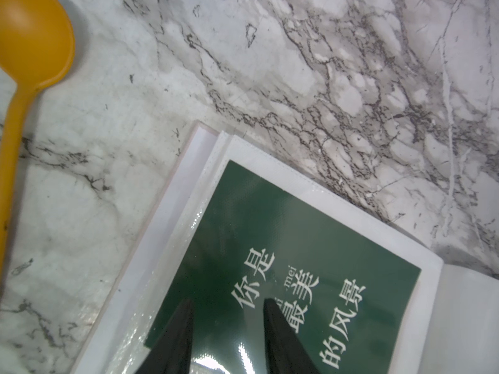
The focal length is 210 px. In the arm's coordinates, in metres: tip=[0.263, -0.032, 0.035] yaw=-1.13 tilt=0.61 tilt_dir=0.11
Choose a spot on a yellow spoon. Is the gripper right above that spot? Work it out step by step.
Yellow spoon: at (15, 129)
Where the gripper would land: (218, 295)
Error right in the image ≈ -0.098 m
Error up in the image ≈ 0.080 m
Image right, in the arm's axes = (cos(yaw), sin(yaw)) = (cos(-1.13), sin(-1.13)) = (0.427, -0.904)
Image up, in the arm's axes = (-sin(yaw), cos(yaw)) = (0.904, 0.427)
Move = error right × image right + error up × image up = -0.098 × (0.427, -0.904) + 0.080 × (0.904, 0.427) = (0.030, 0.123) m
Target = tip + move = (0.263, -0.032) + (0.030, 0.123) = (0.293, 0.091) m
Length of the move = √(0.030² + 0.123²) = 0.127 m
Lined up (within 0.02 m)? 0.127 ≥ 0.02, so no
